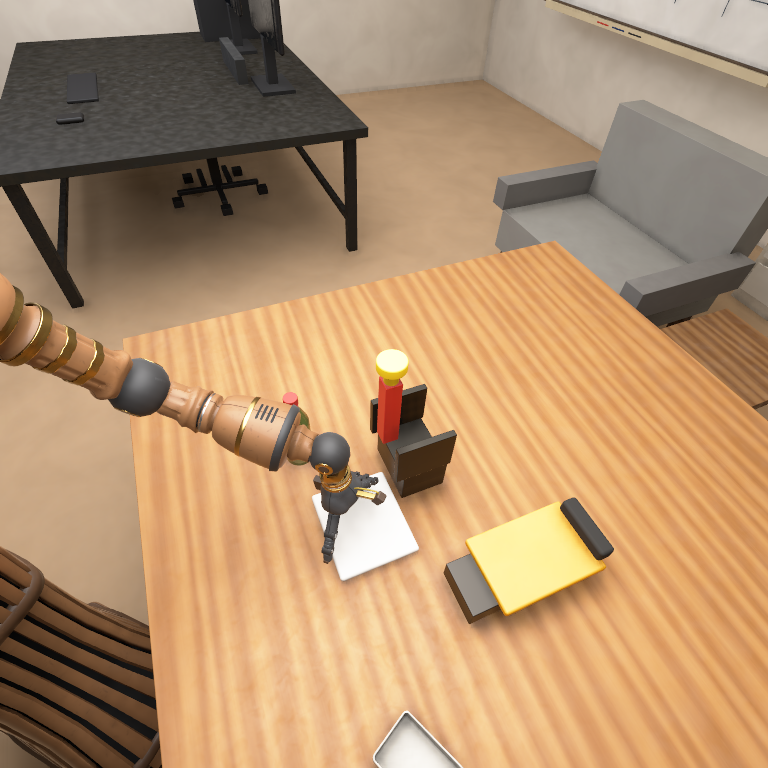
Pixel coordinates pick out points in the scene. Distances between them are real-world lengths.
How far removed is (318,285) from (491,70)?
4226mm

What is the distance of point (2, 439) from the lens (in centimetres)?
207.9

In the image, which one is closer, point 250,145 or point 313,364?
point 313,364

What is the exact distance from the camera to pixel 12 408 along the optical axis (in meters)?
2.192

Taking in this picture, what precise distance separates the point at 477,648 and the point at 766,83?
11.602ft

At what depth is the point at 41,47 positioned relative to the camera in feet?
10.893

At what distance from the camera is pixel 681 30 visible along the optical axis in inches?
123.93

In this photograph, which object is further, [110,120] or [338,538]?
[110,120]

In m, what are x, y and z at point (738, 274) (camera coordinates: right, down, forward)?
(1.546, -0.477, 2.085)

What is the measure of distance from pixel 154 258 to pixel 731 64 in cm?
373.0

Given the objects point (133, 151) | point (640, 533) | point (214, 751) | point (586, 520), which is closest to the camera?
point (214, 751)

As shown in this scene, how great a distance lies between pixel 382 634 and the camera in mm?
925

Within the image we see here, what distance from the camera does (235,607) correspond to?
95.0cm

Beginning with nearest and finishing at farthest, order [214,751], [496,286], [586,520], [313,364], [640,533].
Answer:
[214,751] → [586,520] → [640,533] → [313,364] → [496,286]

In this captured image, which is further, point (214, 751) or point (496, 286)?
point (496, 286)

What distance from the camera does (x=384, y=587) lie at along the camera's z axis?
984 mm

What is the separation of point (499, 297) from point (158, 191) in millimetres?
3072

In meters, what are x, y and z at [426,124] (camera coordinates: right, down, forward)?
(0.412, -2.515, 4.634)

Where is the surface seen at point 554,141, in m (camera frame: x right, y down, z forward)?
(1.589, -2.261, 4.457)

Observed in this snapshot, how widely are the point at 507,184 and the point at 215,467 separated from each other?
210.4 cm

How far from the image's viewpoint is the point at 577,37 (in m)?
4.250

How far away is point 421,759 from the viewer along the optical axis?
798mm

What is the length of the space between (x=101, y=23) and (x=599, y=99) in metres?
4.296
